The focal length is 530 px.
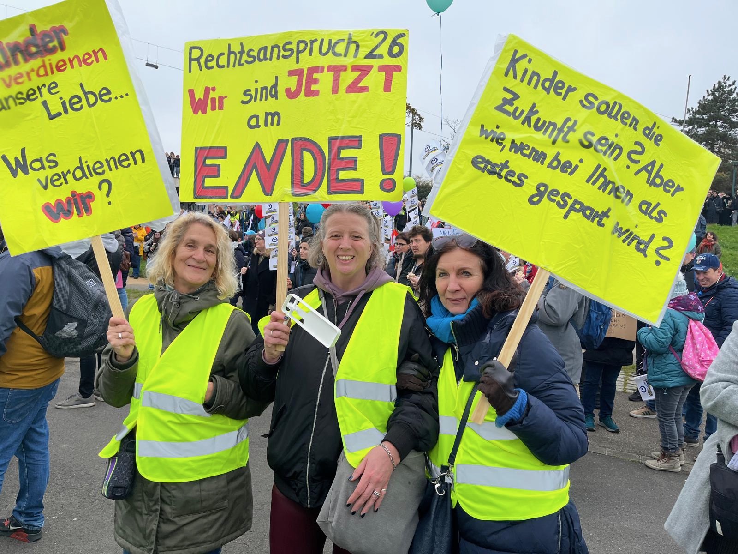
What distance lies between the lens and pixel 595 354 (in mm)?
5570

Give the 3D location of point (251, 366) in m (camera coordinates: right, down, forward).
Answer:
(-0.49, 0.38, 2.22)

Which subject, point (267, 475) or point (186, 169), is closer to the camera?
point (186, 169)

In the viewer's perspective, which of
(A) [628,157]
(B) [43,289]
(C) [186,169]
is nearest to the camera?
(A) [628,157]

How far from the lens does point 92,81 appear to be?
2.29 metres

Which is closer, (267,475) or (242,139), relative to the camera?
(242,139)

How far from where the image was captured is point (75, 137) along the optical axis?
229cm

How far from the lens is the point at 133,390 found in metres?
2.31

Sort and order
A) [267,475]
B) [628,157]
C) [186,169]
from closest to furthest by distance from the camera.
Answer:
[628,157], [186,169], [267,475]

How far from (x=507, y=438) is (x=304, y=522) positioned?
91 centimetres

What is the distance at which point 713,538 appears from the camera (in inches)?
88.2

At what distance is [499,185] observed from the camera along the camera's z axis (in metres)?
2.04

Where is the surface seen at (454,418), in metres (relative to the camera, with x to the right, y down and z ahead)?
(0.31, 0.52, 1.96)

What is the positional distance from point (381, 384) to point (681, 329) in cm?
387

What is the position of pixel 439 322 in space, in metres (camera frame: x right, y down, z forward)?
(0.28, 0.18, 2.08)

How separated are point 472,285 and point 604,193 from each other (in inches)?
23.7

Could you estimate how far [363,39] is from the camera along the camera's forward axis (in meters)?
2.24

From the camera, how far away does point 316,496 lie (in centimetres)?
207

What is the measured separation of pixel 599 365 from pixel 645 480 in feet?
4.51

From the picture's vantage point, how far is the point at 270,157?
2.31 m

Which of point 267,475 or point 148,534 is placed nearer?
point 148,534

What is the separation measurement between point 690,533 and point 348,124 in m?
2.28

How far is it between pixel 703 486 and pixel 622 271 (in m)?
1.05
